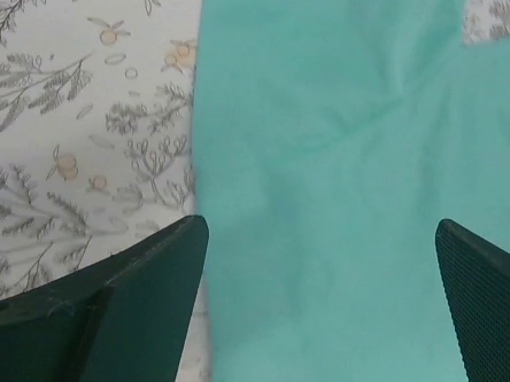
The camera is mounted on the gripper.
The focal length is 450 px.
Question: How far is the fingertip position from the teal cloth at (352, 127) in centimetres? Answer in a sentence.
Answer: The fingertips are 14.2 cm from the teal cloth at (352, 127).

